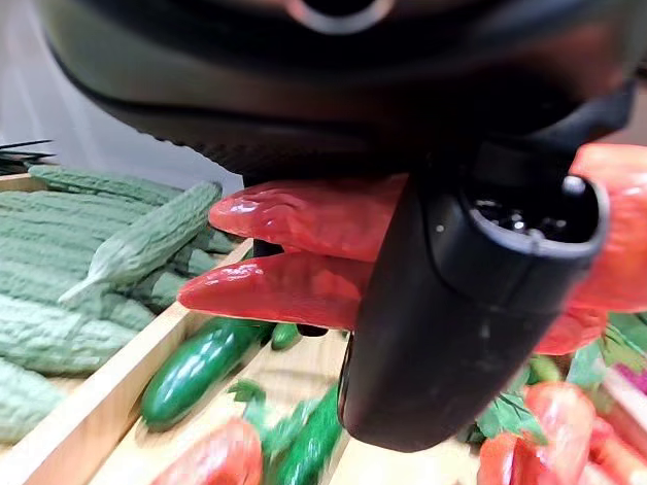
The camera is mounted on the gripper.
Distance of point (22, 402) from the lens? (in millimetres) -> The depth is 175mm.
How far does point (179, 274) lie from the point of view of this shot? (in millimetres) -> Roughly 325mm from the viewpoint.
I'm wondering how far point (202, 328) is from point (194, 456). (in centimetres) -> 10.3cm or so.
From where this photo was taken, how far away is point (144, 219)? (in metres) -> Around 0.320m.
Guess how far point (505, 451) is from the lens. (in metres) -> Somewhere near 0.173m.
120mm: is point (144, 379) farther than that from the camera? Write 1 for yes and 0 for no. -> 1
